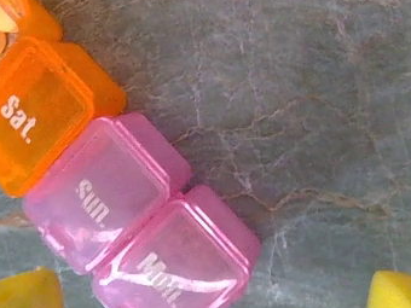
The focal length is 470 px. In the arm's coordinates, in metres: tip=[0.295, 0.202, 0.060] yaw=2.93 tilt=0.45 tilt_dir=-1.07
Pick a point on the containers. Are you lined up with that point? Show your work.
Containers: at (106, 186)
Where the gripper would land: (248, 243)
Offset right in the picture ~ -0.037 m
Offset up in the picture ~ 0.014 m
Picture right, in the arm's axes = (cos(yaw), sin(yaw)) = (cos(2.93), sin(2.93)) = (-0.978, 0.210)
Picture up, in the arm's axes = (-sin(yaw), cos(yaw)) = (-0.210, -0.978)
Move = offset right * picture right + offset up * picture up = -0.037 * (-0.978, 0.210) + 0.014 * (-0.210, -0.978) = (0.033, -0.021) m
New position = tip + move = (0.295, 0.202) + (0.033, -0.021) = (0.328, 0.181) m
Length of the move = sqrt(0.033**2 + (-0.021)**2) = 0.039 m
Lined up (within 0.02 m)? 0.039 >= 0.02, so no
